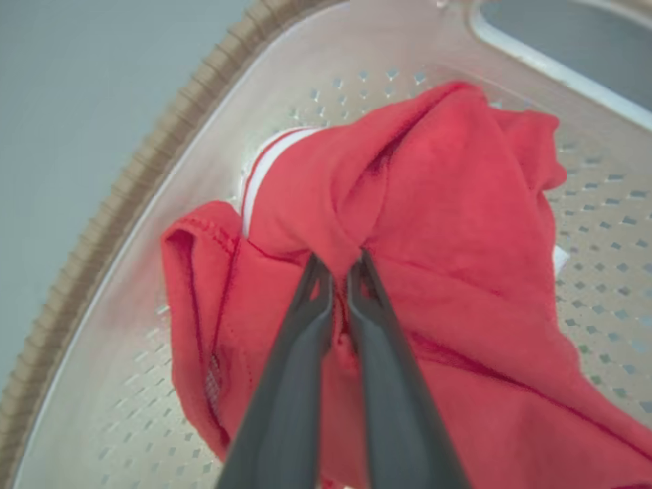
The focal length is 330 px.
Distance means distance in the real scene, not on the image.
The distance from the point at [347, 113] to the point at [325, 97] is 0.017 m.
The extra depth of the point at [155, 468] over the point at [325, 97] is 0.032 m.
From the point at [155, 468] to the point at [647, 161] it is 0.287 m.
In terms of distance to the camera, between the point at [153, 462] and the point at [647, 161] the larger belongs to the point at [153, 462].
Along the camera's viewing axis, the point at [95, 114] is 0.197 m out.
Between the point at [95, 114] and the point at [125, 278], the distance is 0.115 m.
